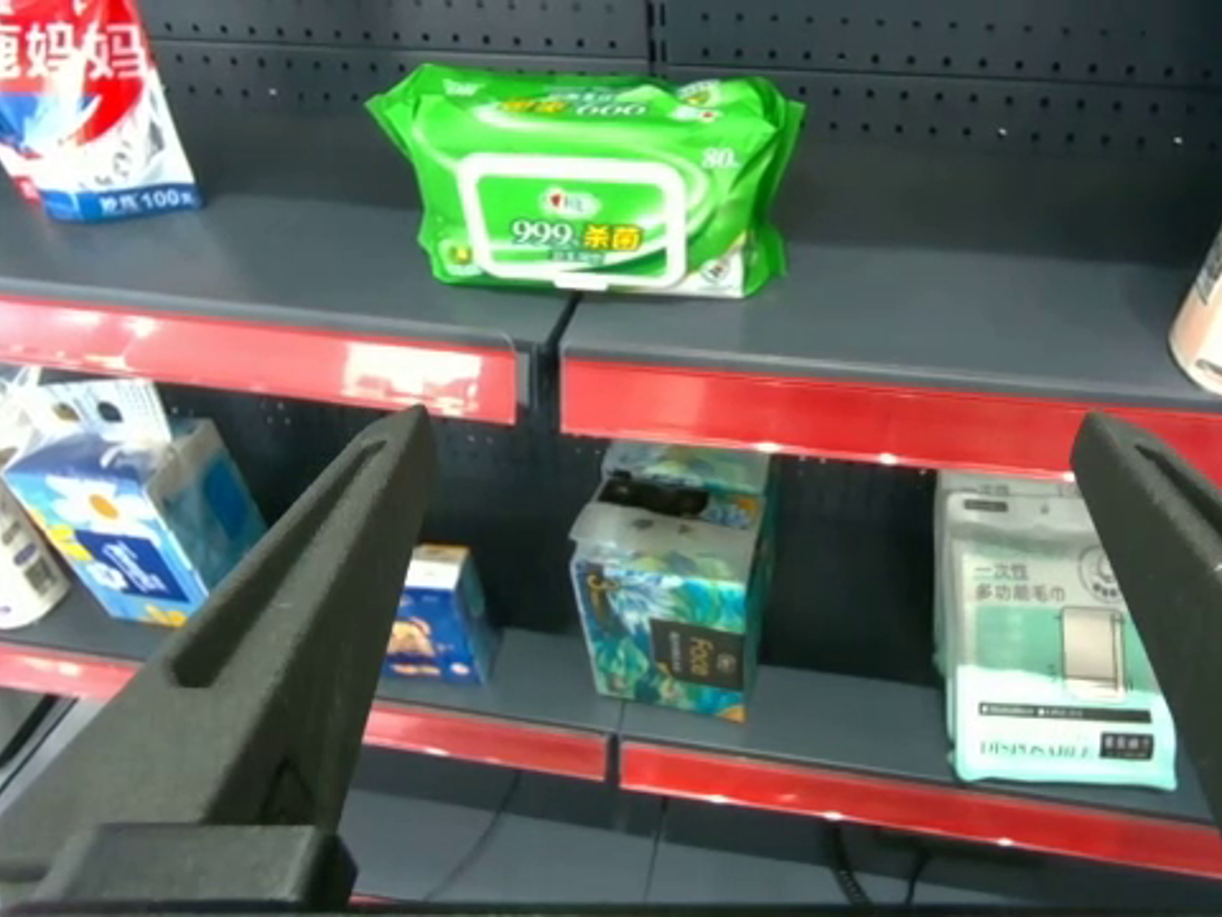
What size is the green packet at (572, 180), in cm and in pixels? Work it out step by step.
Physical size ≈ 18.3 cm
Opposite edges: (418, 173), (774, 190)
Size in the image = sqrt((774 - 418)^2 + (190 - 173)^2) = 356 px
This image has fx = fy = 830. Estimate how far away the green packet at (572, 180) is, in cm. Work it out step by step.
Depth = focal length * physical size / size in the image = 830 * 18.3 / 356 = 42.7 cm
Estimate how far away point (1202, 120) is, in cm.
56.7
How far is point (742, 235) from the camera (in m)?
0.44
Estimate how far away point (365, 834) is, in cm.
95.7
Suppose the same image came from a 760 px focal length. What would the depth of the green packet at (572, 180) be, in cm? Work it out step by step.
Depth = focal length * physical size / size in the image = 760 * 18.3 / 356 = 39.1 cm
